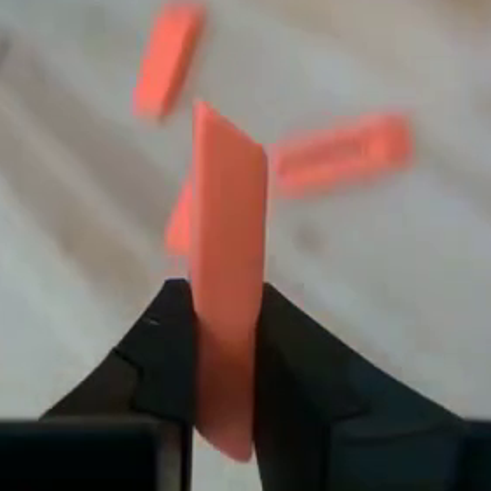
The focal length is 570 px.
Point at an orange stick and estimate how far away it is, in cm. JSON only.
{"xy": [228, 170], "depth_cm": 8.8}
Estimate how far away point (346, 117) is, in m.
0.250
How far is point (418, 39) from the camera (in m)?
0.235
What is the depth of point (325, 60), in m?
0.256
